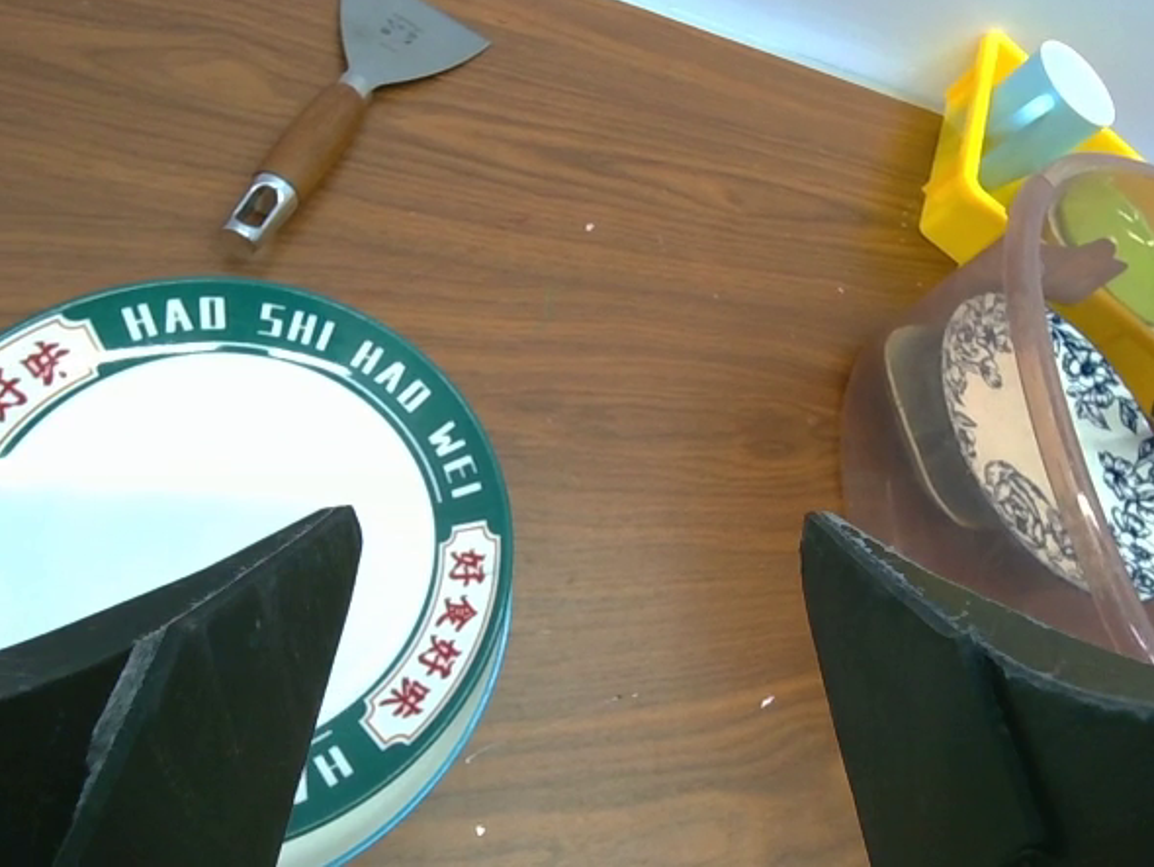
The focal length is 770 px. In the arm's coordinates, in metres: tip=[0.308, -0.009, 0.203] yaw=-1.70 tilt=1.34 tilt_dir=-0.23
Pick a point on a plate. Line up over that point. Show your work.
Plate: at (173, 417)
Going straight down, the gripper lands at: (405, 654)
Offset right in the image: about -0.094 m
Offset up in the image: about 0.078 m
Image right, in the arm's axes = (cos(yaw), sin(yaw)) = (cos(-1.70), sin(-1.70)) = (-0.129, -0.992)
Image up, in the arm's axes = (-sin(yaw), cos(yaw)) = (0.992, -0.129)
Move = offset right * image right + offset up * image up = -0.094 * (-0.129, -0.992) + 0.078 * (0.992, -0.129) = (0.090, 0.083) m
New position = tip + move = (0.308, -0.009) + (0.090, 0.083) = (0.398, 0.074) m
Length of the move = sqrt(0.090^2 + 0.083^2) = 0.122 m
Lined up to begin with (within 0.02 m)? 0.122 >= 0.02, so no
